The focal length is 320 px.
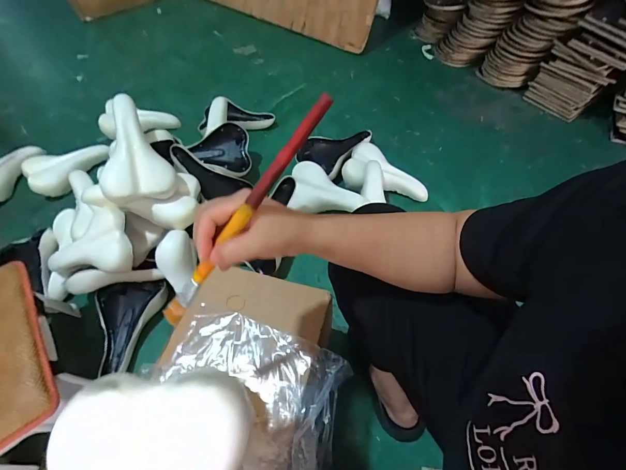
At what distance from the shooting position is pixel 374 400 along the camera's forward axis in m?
0.69

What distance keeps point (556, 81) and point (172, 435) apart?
1.42 metres

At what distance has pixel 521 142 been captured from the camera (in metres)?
1.08

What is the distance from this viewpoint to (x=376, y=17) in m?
1.59

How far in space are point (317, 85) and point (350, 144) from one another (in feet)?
1.19

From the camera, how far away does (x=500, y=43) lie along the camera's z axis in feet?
3.85

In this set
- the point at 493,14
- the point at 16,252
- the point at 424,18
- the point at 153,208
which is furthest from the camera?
the point at 424,18

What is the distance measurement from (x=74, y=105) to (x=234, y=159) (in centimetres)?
72.1

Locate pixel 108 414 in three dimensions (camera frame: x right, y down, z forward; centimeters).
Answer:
(-16.8, 14.8, 26.5)

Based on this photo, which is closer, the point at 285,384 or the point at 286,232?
the point at 286,232

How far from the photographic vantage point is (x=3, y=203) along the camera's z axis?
1.00 metres

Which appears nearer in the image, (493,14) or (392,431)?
(392,431)

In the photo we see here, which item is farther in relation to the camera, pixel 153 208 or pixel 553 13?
pixel 553 13

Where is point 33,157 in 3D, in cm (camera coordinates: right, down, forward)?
(-86.5, -23.9, 99.6)

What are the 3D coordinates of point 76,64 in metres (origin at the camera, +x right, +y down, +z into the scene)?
(-1.040, -0.749, 1.418)

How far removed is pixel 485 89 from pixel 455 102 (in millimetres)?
153

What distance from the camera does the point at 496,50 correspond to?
1.18 meters

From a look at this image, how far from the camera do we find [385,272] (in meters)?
0.37

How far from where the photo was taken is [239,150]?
100.9 cm

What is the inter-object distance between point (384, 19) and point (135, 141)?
1.52 metres

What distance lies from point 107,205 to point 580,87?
1.44 meters

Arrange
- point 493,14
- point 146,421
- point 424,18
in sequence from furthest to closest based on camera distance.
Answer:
point 424,18 → point 493,14 → point 146,421

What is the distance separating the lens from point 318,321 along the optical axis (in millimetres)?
551
